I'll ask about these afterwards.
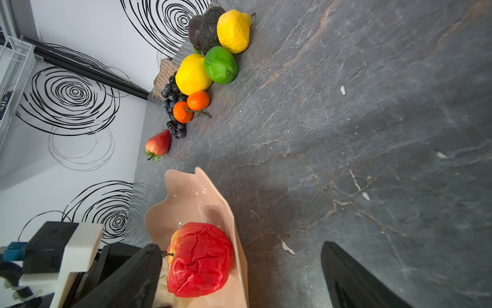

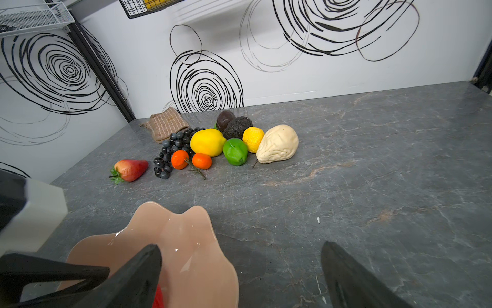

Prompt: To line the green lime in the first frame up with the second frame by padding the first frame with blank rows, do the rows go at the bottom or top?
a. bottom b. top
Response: b.

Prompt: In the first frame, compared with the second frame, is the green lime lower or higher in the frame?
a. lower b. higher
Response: b.

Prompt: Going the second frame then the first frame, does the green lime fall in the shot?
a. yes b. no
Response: b.

